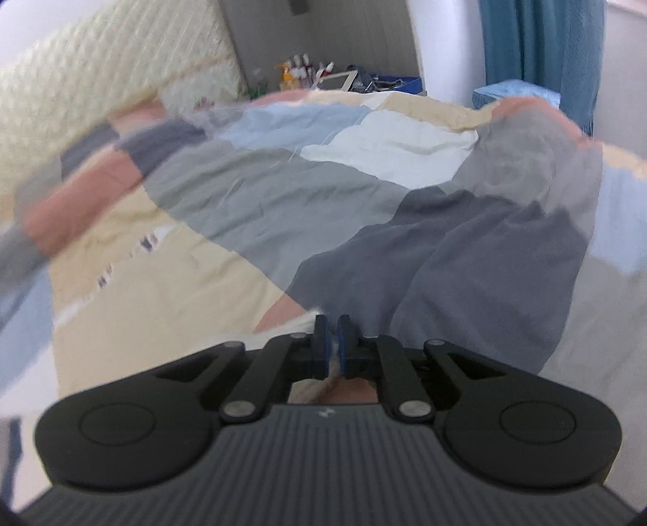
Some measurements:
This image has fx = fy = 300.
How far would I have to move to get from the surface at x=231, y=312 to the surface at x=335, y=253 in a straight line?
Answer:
approximately 7.8 centimeters
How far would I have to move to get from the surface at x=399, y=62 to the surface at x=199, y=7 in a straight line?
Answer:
approximately 68.4 centimeters
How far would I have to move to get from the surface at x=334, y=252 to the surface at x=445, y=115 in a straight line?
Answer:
approximately 25.3 centimeters
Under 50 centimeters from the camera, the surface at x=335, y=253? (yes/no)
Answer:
yes
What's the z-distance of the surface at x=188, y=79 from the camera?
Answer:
approximately 71.6 centimeters
